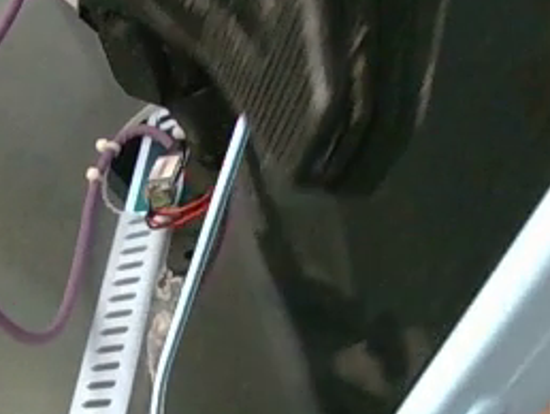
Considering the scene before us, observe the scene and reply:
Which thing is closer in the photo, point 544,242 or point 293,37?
point 544,242

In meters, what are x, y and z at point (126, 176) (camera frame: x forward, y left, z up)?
(0.539, 0.097, 0.019)

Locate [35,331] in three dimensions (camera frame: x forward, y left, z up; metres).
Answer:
(0.489, 0.145, -0.075)

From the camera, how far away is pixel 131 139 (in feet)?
1.822

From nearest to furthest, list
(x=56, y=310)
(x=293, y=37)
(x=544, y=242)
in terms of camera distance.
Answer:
1. (x=544, y=242)
2. (x=293, y=37)
3. (x=56, y=310)

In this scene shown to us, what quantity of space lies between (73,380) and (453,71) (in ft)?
1.335

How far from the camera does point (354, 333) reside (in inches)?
3.64

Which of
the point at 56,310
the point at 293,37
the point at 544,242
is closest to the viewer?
the point at 544,242

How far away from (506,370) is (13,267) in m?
0.503

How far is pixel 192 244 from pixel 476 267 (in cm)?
39.9

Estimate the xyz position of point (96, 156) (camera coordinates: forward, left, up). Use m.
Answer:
(0.565, 0.122, 0.034)

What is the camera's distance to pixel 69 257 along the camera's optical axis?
51.8cm

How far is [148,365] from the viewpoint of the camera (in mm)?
435

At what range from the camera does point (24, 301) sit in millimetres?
510

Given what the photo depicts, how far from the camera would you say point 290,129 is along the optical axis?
3.58 inches

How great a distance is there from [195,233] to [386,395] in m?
0.390

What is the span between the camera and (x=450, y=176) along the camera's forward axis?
79 mm

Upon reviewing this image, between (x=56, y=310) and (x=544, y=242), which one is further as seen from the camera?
(x=56, y=310)

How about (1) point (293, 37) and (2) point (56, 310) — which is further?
(2) point (56, 310)

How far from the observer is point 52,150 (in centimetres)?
59.5

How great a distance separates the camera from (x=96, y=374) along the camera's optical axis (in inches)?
17.53

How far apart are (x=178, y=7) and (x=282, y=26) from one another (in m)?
0.033

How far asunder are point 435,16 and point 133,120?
19.52 inches
